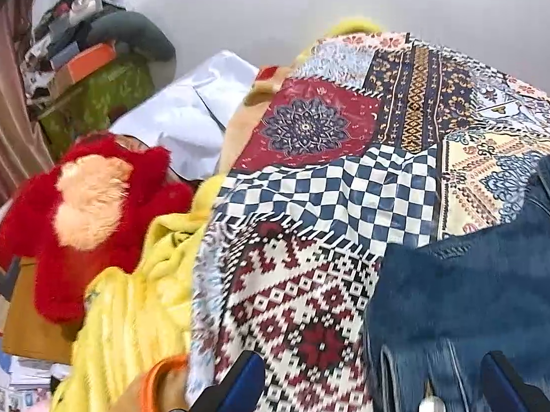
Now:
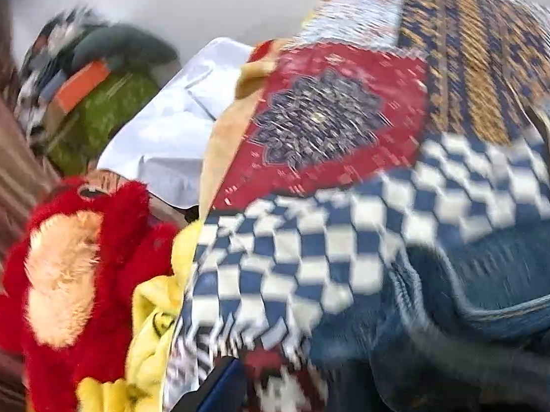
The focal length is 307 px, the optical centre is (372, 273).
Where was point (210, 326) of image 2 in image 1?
[238, 217]
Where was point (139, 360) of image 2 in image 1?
[154, 262]
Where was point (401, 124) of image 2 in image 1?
[357, 138]
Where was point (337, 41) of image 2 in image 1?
[325, 78]
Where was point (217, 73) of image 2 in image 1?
[220, 81]
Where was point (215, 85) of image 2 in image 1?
[217, 90]
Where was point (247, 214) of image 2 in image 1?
[262, 171]
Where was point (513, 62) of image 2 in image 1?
[441, 104]
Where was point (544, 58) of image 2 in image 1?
[466, 103]
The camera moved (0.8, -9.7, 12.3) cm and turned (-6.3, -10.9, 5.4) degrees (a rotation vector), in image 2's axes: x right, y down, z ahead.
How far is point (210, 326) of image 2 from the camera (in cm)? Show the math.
In image 1: (238, 217)
Lens distortion: too large to triangulate
Estimated depth ≈ 13.9 cm
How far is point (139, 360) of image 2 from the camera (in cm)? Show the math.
In image 1: (154, 262)
Lens distortion: too large to triangulate
Estimated depth ≈ 19.4 cm
